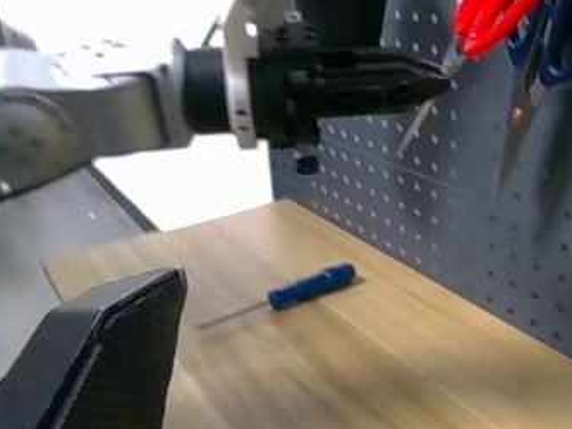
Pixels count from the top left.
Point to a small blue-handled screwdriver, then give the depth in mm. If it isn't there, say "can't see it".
x=286, y=297, 601mm
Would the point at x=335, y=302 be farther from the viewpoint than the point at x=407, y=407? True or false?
True
